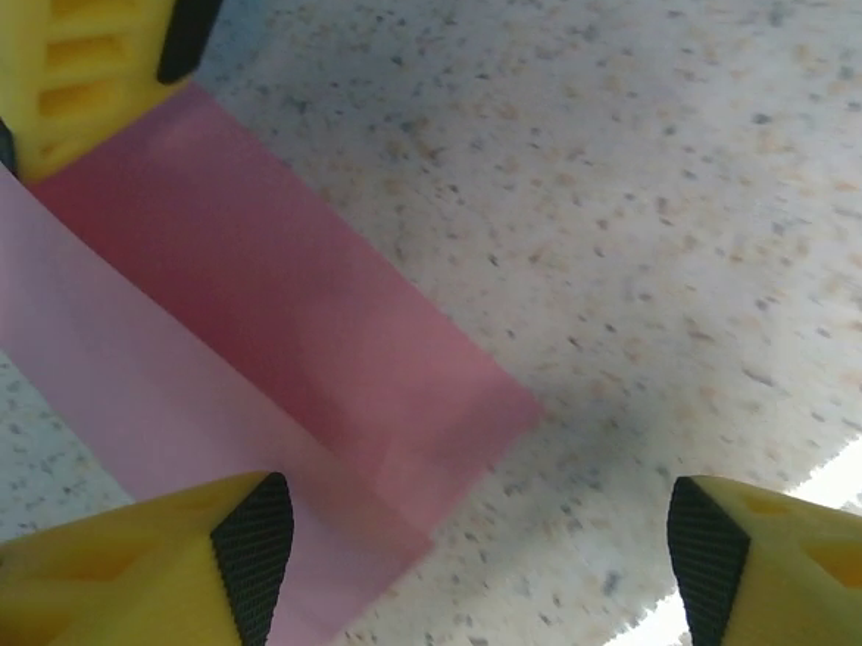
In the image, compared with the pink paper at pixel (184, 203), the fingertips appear lower.
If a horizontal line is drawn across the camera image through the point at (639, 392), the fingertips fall below it.
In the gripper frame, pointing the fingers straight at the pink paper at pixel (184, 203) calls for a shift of 0.08 meters left and 0.03 meters up.
